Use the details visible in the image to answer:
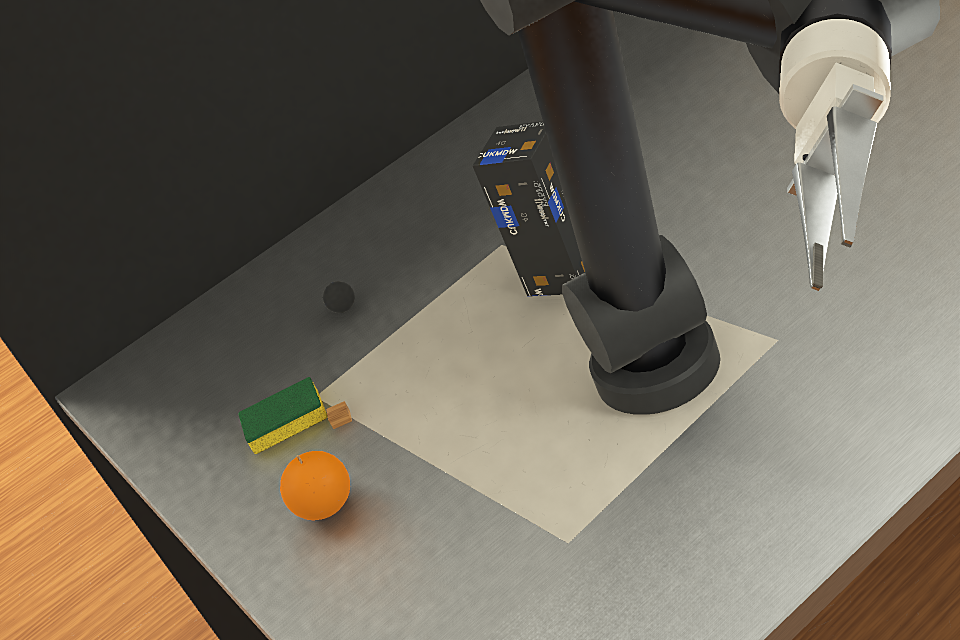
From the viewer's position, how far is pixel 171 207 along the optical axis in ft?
5.66

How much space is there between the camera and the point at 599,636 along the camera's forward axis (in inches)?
42.58

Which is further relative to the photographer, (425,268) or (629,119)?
(425,268)

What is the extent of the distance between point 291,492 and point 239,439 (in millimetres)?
219

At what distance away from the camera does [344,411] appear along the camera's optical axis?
1.43 metres

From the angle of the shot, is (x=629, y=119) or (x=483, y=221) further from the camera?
(x=483, y=221)

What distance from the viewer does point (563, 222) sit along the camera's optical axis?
4.705 ft

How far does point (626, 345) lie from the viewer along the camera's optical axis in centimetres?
122.7

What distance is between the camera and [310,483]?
128.5cm

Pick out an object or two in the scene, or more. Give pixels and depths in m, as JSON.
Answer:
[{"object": "ball", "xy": [338, 297], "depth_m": 1.597}, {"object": "block", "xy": [339, 415], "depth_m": 1.431}]

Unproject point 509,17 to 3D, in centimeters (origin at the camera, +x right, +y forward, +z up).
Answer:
(2.1, 92.7, 21.5)

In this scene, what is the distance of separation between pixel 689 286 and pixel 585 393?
0.18 meters

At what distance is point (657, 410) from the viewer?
4.147 feet

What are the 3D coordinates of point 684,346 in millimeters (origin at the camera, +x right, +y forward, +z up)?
(200, 1280, -26)

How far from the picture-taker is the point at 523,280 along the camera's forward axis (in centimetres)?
149.2

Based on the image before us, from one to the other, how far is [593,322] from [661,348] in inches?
3.30

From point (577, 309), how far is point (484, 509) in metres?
0.21

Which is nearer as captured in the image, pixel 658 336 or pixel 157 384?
pixel 658 336
